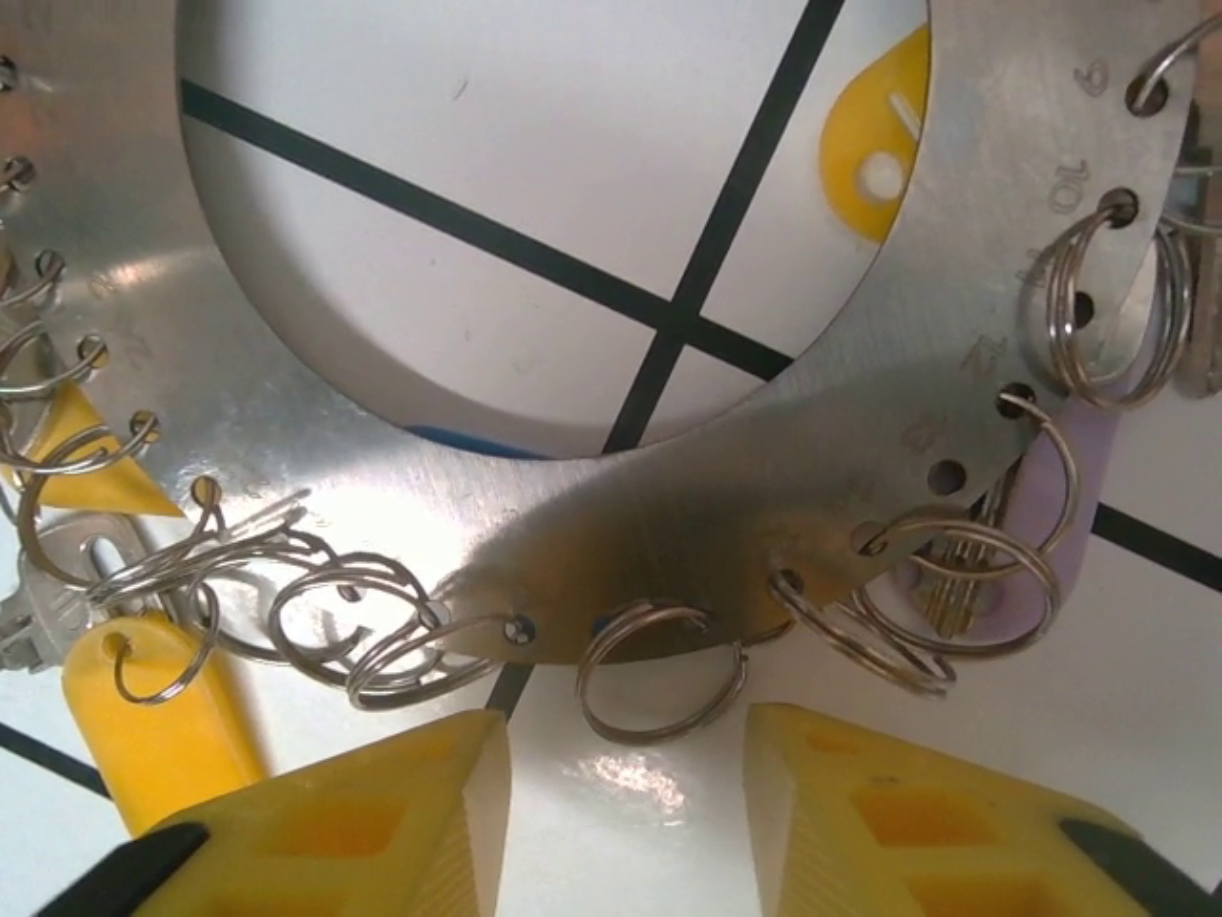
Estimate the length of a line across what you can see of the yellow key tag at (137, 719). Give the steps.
True size ≈ 2.4 cm
Endpoints: (86, 743), (230, 678)
Apparent size = √((230 − 86)² + (743 − 678)²) = 158 px
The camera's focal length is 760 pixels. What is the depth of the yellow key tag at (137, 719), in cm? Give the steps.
Distance from the camera = focal length × true size ÷ apparent size = 760 × 2.4 ÷ 158 = 11.5 cm
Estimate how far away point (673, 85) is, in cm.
9.2
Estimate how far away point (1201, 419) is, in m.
0.09
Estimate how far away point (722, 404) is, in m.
0.10
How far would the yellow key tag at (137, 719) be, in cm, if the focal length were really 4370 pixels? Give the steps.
Distance from the camera = focal length × true size ÷ apparent size = 4370 × 2.4 ÷ 158 = 66.4 cm
